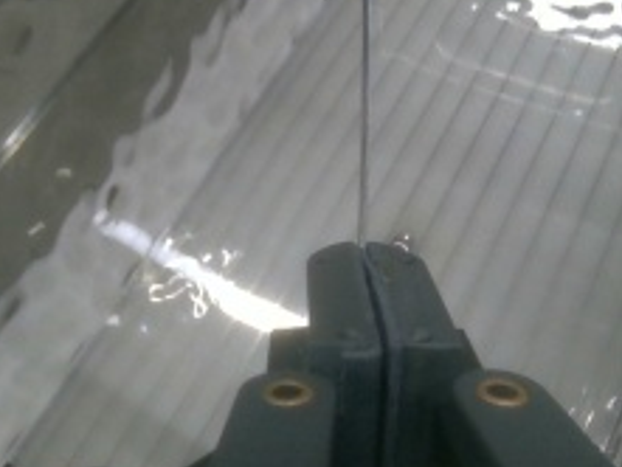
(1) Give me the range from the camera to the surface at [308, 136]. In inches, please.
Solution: Close to 8.7 inches.
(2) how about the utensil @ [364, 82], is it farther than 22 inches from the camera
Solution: no
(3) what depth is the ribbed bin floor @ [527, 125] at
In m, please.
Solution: The camera is 0.213 meters from the ribbed bin floor @ [527, 125].
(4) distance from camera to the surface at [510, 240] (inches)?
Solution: The surface at [510, 240] sits about 7.6 inches away.
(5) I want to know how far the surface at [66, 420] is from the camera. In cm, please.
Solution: Looks like 18.3 centimeters.
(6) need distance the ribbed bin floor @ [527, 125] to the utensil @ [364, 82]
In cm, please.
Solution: About 6.0 centimeters apart.
